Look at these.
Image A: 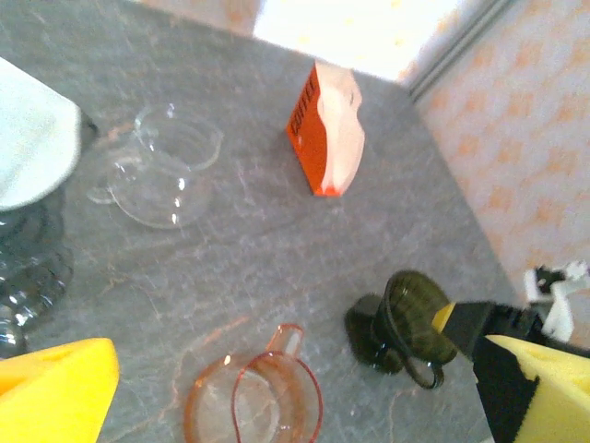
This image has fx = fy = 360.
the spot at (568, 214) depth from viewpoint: 25.0 inches
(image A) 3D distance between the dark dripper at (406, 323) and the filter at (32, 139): 15.3 inches
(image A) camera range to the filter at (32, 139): 7.9 inches
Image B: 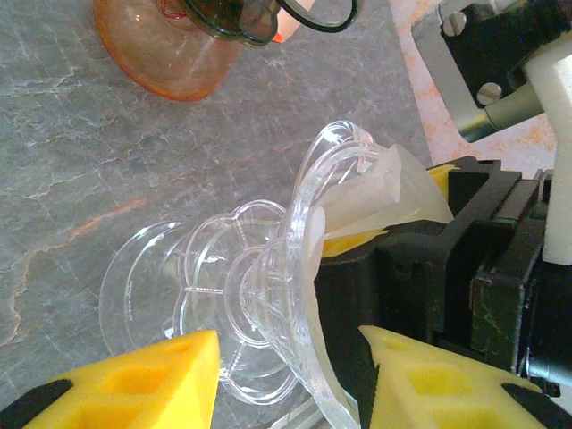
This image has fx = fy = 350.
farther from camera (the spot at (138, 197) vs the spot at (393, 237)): the spot at (138, 197)
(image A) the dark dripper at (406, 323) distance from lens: 16.4 inches
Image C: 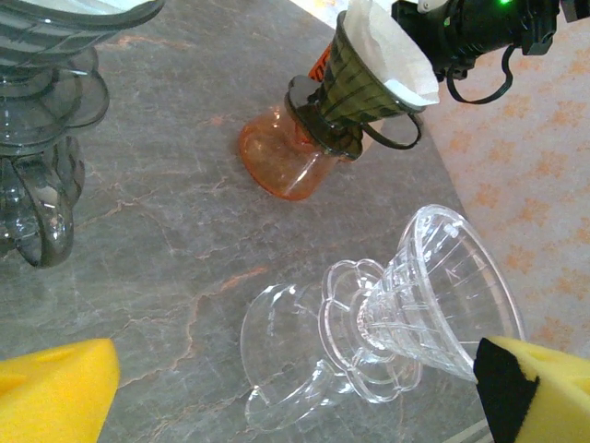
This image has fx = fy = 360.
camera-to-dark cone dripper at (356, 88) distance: 11.1 inches
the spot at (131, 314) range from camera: 9.7 inches
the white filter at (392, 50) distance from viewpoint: 10.7 inches
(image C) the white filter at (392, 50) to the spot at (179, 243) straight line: 8.8 inches
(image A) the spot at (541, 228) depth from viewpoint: 26.5 inches
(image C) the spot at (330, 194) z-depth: 18.1 inches
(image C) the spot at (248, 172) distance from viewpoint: 15.0 inches
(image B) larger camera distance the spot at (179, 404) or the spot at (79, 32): the spot at (79, 32)
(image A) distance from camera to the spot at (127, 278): 13.6 inches
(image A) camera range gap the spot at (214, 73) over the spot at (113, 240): 8.1 inches
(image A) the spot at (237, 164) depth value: 19.2 inches
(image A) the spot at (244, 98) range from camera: 22.2 inches
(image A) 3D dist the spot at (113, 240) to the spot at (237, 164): 7.6 inches
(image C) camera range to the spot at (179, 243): 11.6 inches
